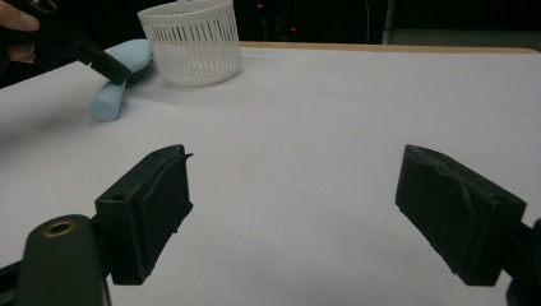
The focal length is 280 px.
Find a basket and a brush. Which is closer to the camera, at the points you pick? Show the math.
Basket: pixel (188, 26), depth ≈ 32.4 cm
Brush: pixel (132, 52), depth ≈ 42.0 cm
Comparison: 32.4 < 42.0
Closer to the camera: basket
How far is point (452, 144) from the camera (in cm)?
22.2
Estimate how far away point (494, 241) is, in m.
0.068
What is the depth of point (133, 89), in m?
0.404
